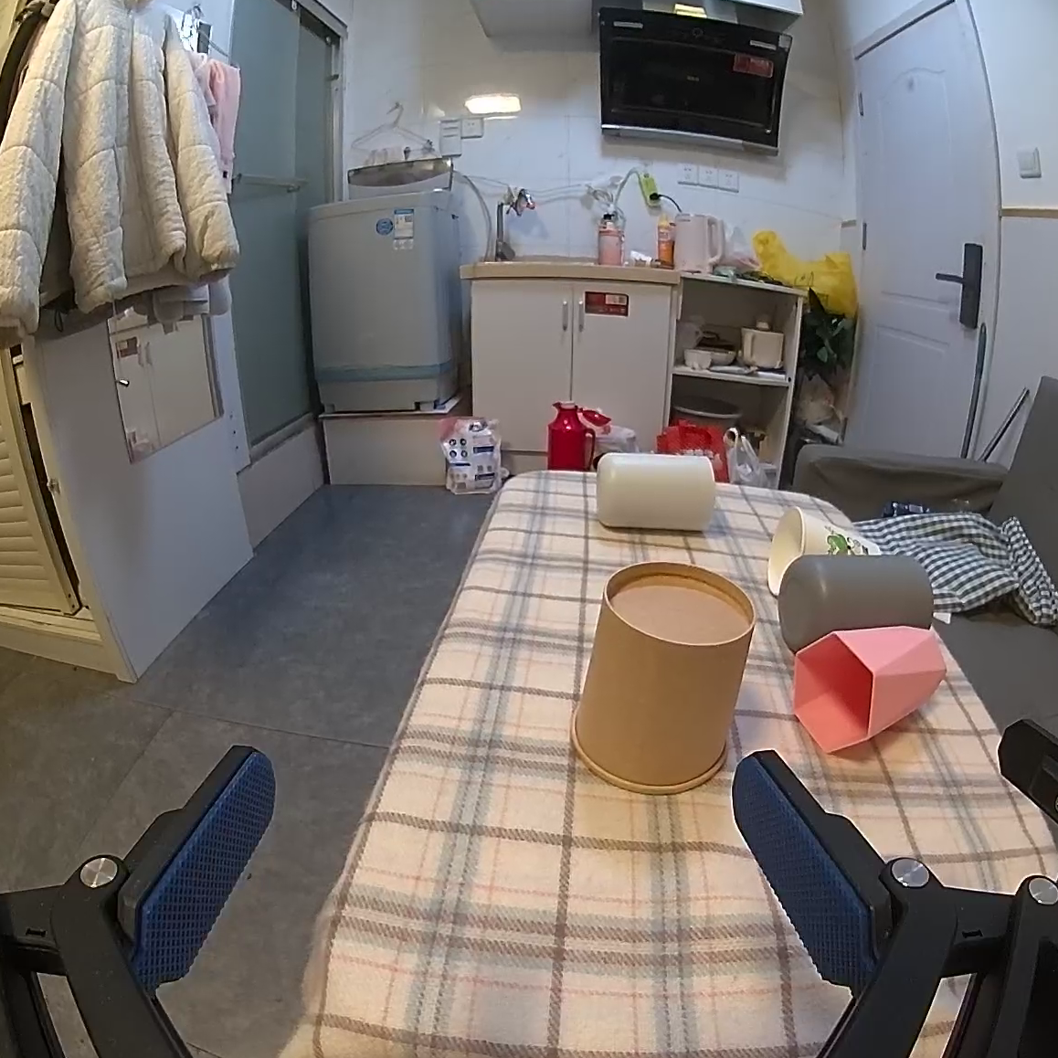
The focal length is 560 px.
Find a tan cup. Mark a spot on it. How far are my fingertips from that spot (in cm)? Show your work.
Where the fingertips would meet: at (502, 739), depth ~ 13.1 cm
Tan cup: at (661, 675), depth ~ 22.9 cm
Ahead = object depth - fingertip depth = 22.9 - 13.1 = 9.8 cm
Right of the fingertips ~ 6.7 cm
Down from the fingertips ~ 0.0 cm
Total distance = sqrt(ahead**2 + right**2 + down**2) = sqrt(9.8**2 + 6.7**2 + 0.0**2) = 11.9 cm
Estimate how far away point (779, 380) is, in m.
1.788
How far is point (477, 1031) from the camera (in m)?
0.160
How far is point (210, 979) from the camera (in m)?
0.546
